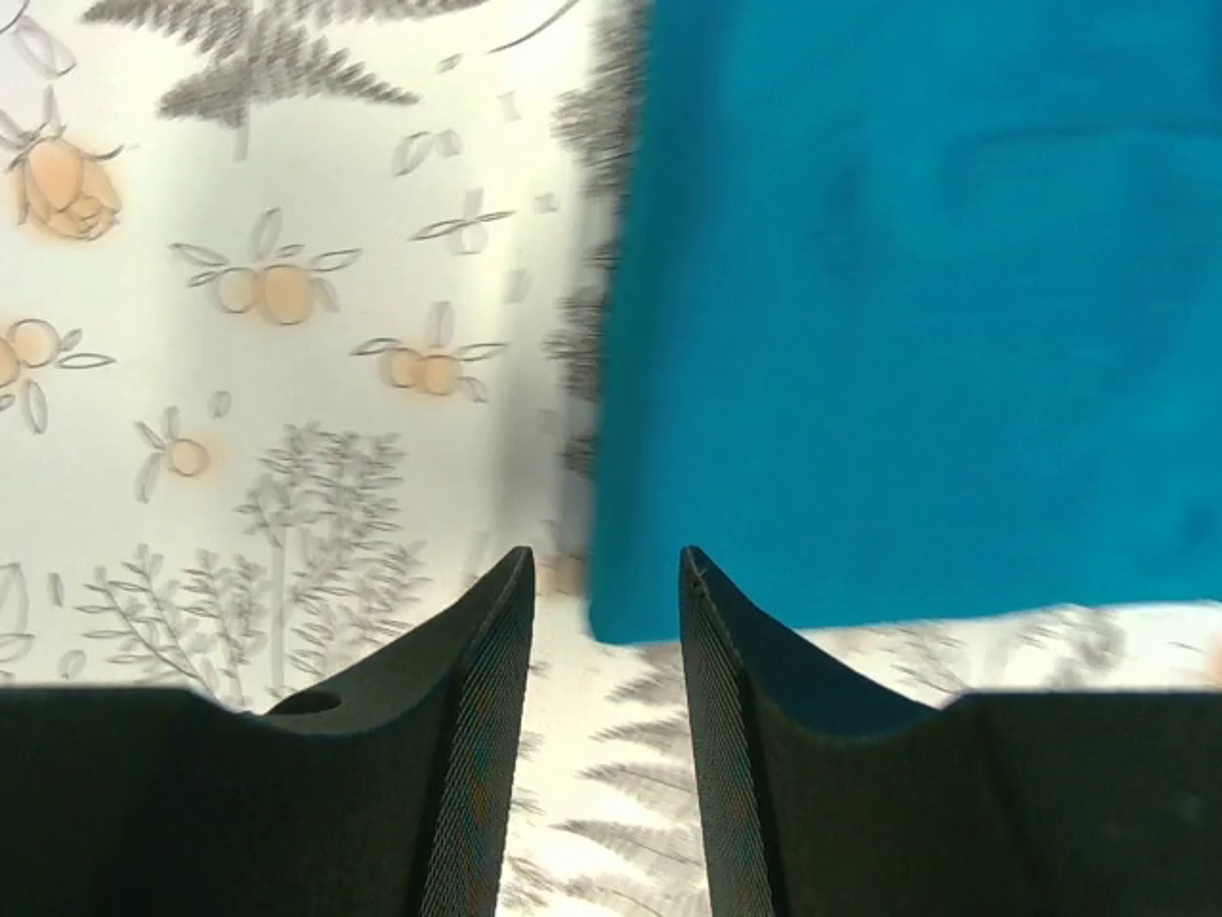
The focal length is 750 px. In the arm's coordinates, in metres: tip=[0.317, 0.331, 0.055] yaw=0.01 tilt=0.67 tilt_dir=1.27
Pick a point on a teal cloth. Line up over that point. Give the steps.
Teal cloth: at (913, 354)
Spot straight below the gripper: (567, 503)
Offset right in the image ≈ 0.087 m
Offset up in the image ≈ 0.036 m
Image right, in the arm's axes = (cos(yaw), sin(yaw)) = (cos(0.01), sin(0.01)) = (1.000, 0.010)
Image up, in the arm's axes = (-sin(yaw), cos(yaw)) = (-0.010, 1.000)
Move = offset right × image right + offset up × image up = 0.087 × (1.000, 0.010) + 0.036 × (-0.010, 1.000) = (0.087, 0.037) m
New position = tip + move = (0.317, 0.331) + (0.087, 0.037) = (0.404, 0.368) m
Length of the move = √(0.087² + 0.037²) = 0.095 m
Lined up already (within 0.02 m)? 0.095 ≥ 0.02, so no
